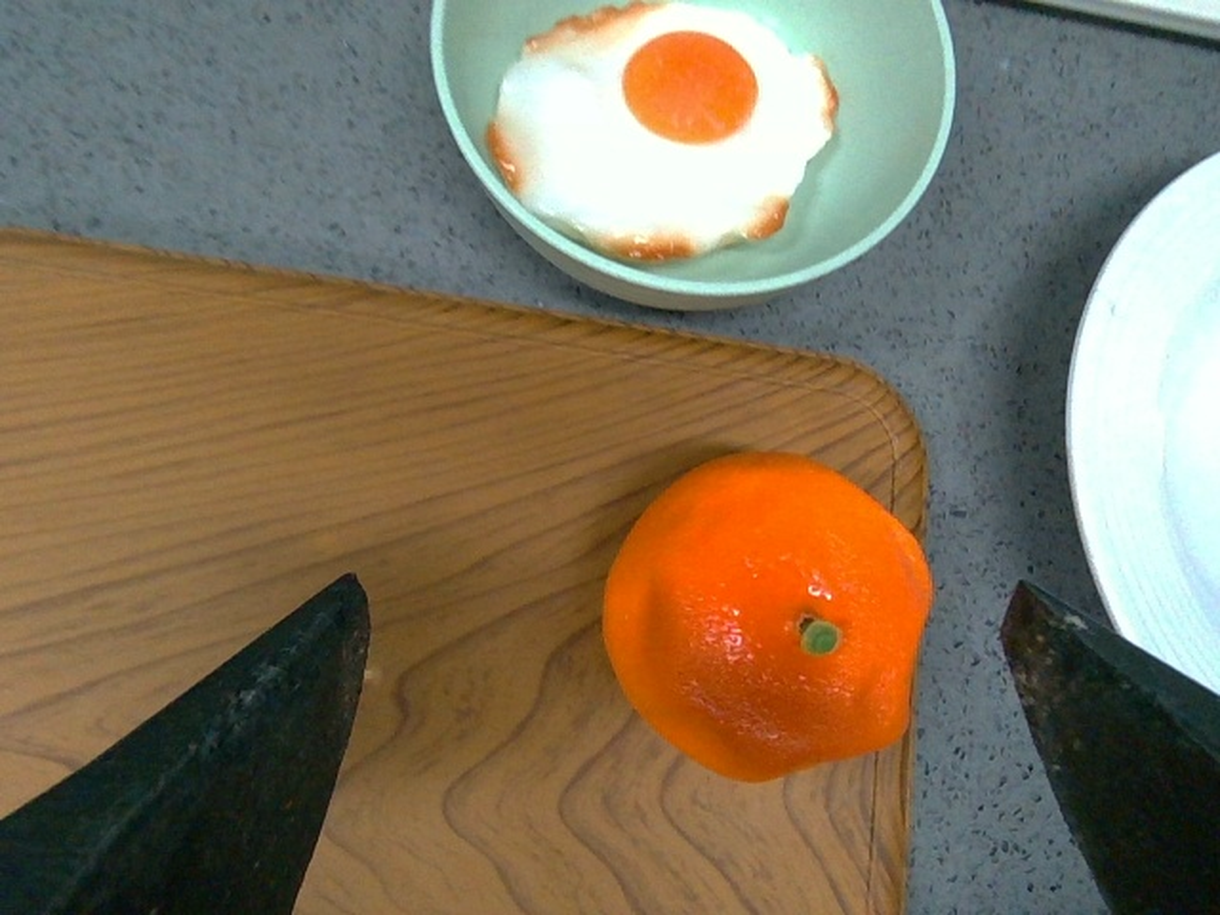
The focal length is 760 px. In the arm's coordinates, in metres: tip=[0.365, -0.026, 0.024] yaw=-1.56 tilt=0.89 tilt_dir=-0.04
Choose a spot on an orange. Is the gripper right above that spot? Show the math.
Orange: pixel (767, 614)
Spot straight below the gripper: (632, 662)
Gap right in the image ≈ 0.025 m
Gap up in the image ≈ 0.009 m
Image right, in the arm's axes = (cos(yaw), sin(yaw)) = (cos(-1.56), sin(-1.56)) = (0.011, -1.000)
Image up, in the arm's axes = (-sin(yaw), cos(yaw)) = (1.000, 0.011)
Move = gap right × image right + gap up × image up = 0.025 × (0.011, -1.000) + 0.009 × (1.000, 0.011) = (0.009, -0.025) m
Goal = tip + move = (0.365, -0.026) + (0.009, -0.025) = (0.374, -0.051) m
Length of the move = √(0.009² + (-0.025)²) = 0.027 m
Lined up (within 0.02 m)? 0.027 ≥ 0.02, so no
